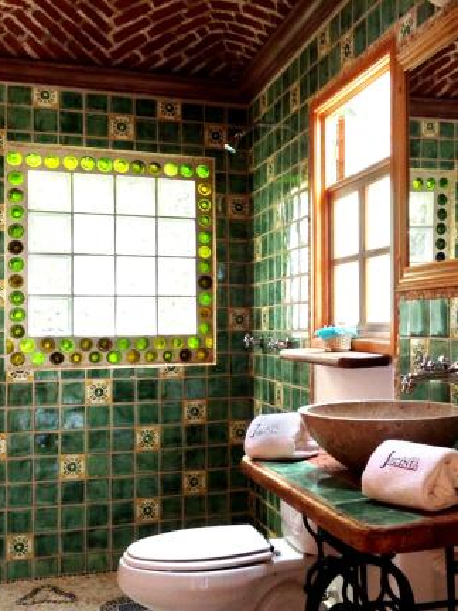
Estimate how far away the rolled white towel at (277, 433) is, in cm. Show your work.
Endpoints: (243, 448), (318, 445)
True size ≈ 21.2 cm
Size in pixels = √((318 - 243)² + (448 - 445)²) = 75 px
Focal length ≈ 690 px
Depth = focal length · true size / size in pixels = 690 · 21.2 / 75 = 195.0 cm
